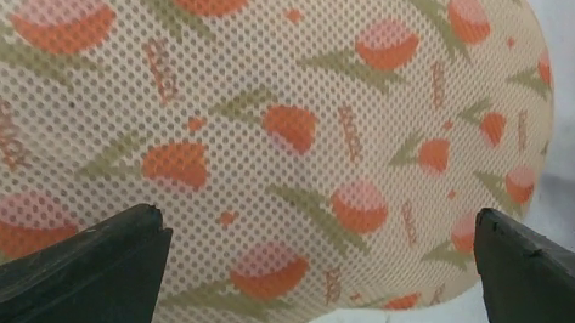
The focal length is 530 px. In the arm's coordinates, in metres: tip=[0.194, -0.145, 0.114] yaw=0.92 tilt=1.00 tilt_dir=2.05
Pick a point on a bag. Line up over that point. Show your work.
Bag: at (111, 58)
Spot straight below the gripper: (242, 200)
Offset right in the image ≈ -0.045 m
Offset up in the image ≈ 0.049 m
Image right, in the arm's axes = (cos(yaw), sin(yaw)) = (cos(0.92), sin(0.92)) = (0.606, 0.796)
Image up, in the arm's axes = (-sin(yaw), cos(yaw)) = (-0.796, 0.606)
Move = offset right · image right + offset up · image up = -0.045 · (0.606, 0.796) + 0.049 · (-0.796, 0.606) = (-0.066, -0.006) m
Goal = tip + move = (0.194, -0.145) + (-0.066, -0.006) = (0.128, -0.151) m
Distance to move = √((-0.066)² + (-0.006)²) = 0.066 m
Lined up to begin with (within 0.02 m)? 0.066 ≥ 0.02, so no
